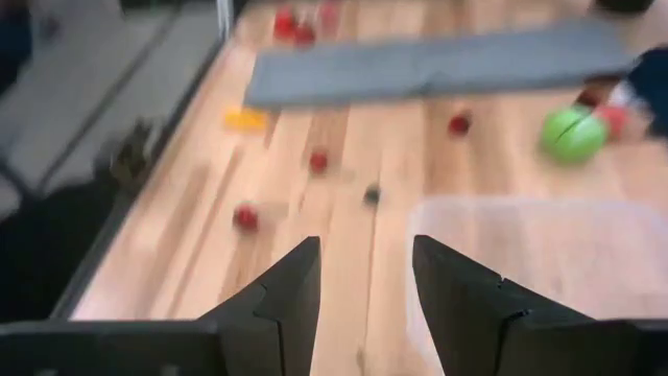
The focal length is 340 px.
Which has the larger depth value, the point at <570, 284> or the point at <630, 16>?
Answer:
the point at <630, 16>
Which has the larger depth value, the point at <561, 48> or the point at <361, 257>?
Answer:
the point at <561, 48>
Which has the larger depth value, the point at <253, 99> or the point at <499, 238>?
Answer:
the point at <253, 99>
